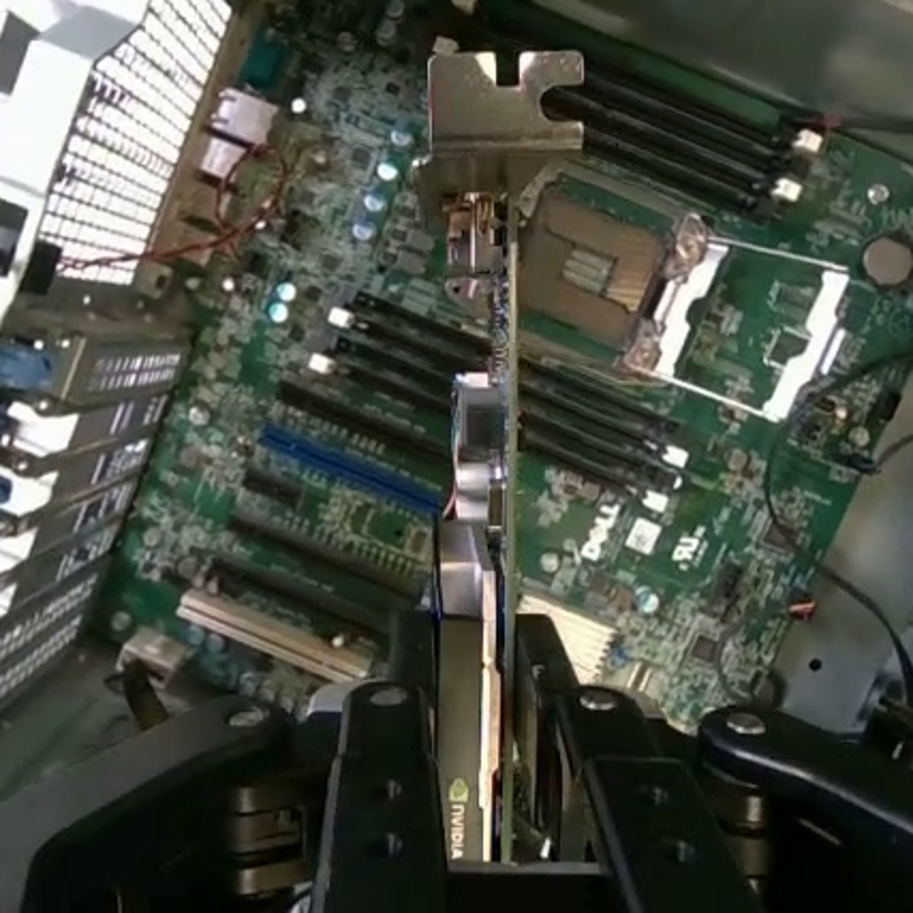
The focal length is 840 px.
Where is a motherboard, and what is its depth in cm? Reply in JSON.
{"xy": [698, 287], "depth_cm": 33.7}
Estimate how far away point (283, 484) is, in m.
0.364
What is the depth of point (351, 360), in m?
0.355
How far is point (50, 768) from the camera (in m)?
0.293
